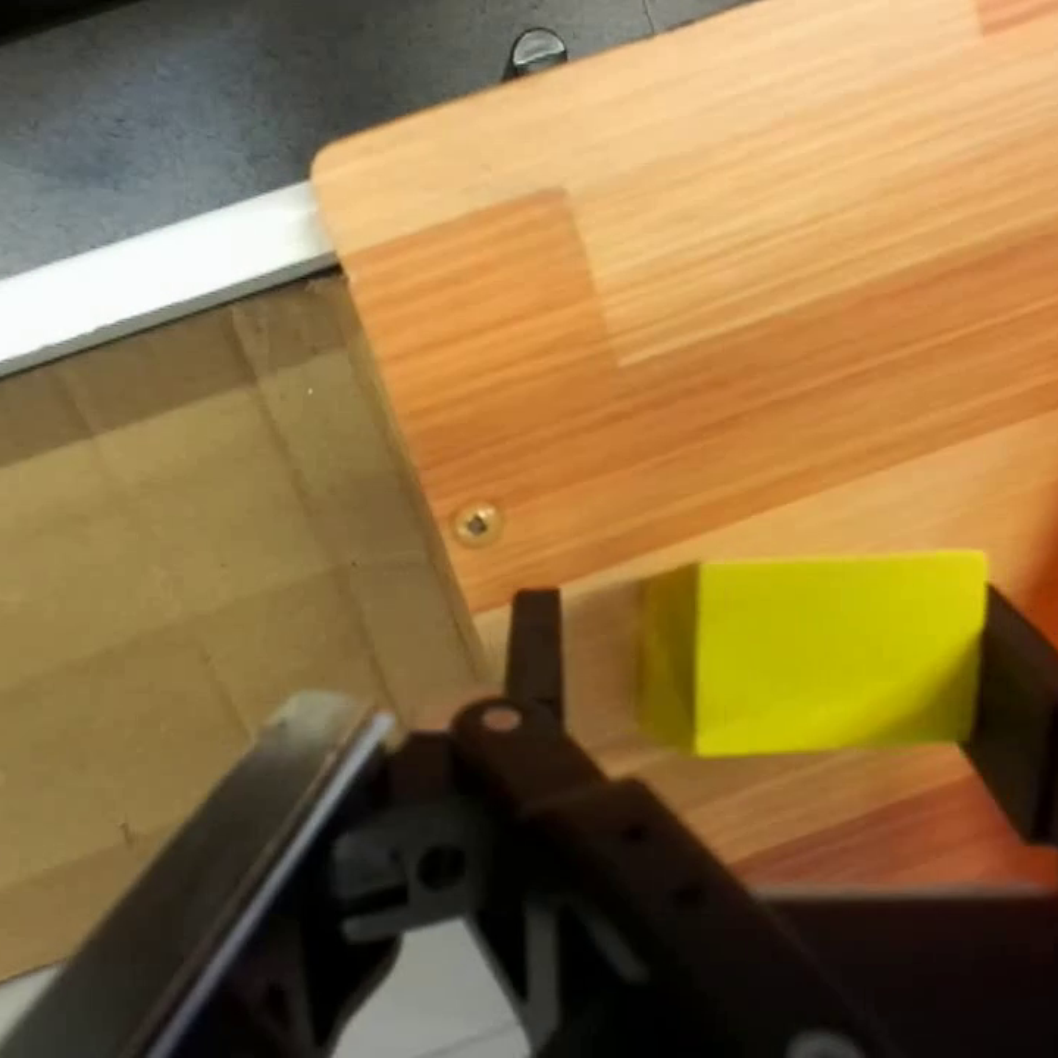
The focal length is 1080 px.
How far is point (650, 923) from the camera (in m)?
0.083
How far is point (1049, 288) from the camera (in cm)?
18.3
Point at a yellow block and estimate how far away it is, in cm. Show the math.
Location: (808, 656)
Opposite edges: (809, 561), (818, 750)
Size in pixels = sqrt((818 - 809)**2 + (750 - 561)**2) = 189 px
Real size ~ 2.7 cm
Distance from the camera = focal length * real size / size in pixels = 1080 * 2.7 / 189 = 15.4 cm
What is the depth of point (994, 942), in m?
0.090
